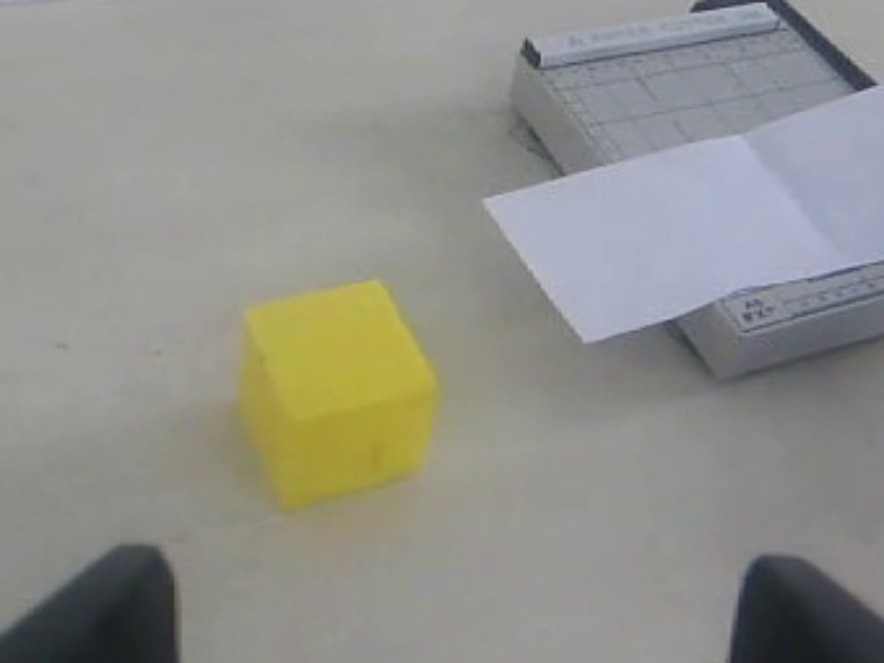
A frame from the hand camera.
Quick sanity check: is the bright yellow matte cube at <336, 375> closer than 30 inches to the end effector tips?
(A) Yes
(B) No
(A)

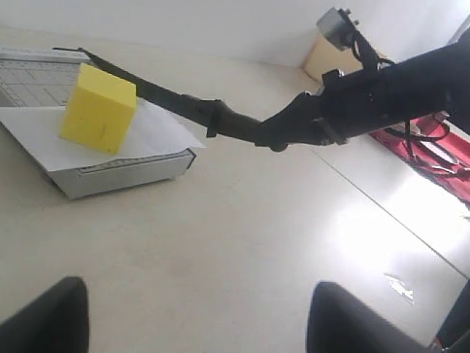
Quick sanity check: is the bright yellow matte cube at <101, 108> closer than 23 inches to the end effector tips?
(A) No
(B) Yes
(B)

